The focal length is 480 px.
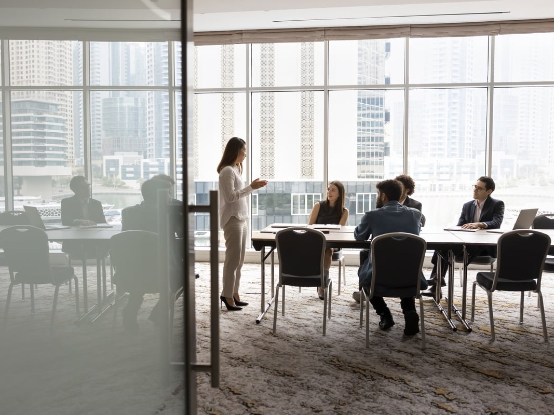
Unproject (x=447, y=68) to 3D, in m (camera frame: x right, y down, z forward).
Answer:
(2.50, -2.05, 7.07)

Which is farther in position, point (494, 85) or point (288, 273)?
point (494, 85)

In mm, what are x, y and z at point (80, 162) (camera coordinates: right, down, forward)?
(-436, -99, 1062)

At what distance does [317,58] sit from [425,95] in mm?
1711

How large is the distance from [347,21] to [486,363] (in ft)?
16.3

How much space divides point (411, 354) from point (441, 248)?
1018 mm

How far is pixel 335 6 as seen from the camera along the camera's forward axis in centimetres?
602

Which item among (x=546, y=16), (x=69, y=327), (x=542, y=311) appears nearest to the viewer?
(x=69, y=327)

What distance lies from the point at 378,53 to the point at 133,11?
21.2 ft

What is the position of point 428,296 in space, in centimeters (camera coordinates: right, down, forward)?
(164, 97, 521)

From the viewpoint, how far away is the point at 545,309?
4.95 m

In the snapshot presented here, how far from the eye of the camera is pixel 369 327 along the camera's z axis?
415 centimetres

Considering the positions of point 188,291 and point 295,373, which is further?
point 295,373

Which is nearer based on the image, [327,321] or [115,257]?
[115,257]

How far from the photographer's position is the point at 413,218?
4.00 meters

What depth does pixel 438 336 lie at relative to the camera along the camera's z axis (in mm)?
4021

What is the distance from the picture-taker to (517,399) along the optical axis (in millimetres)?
2898

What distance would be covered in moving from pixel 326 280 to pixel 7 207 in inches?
137

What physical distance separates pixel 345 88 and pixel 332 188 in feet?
7.68

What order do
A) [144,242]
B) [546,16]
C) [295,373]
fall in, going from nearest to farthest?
[144,242] → [295,373] → [546,16]

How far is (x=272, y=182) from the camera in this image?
24.8ft

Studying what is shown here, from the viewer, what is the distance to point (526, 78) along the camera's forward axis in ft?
22.8

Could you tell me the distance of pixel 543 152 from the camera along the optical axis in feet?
23.2
